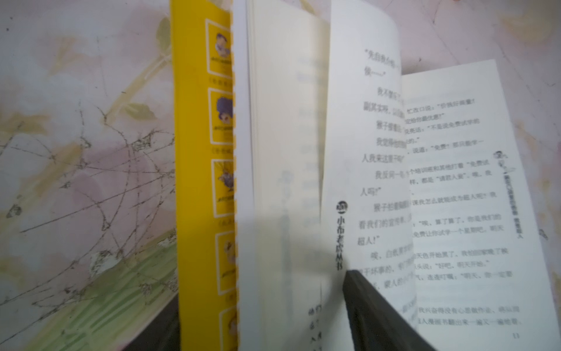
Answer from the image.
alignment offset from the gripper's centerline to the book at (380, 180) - Right: 54 mm, up: 38 mm.
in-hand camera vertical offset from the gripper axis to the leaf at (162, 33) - Up: 108 mm.
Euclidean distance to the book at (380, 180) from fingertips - 71 mm.
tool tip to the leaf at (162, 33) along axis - 116 mm.
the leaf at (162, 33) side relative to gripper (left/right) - Left.
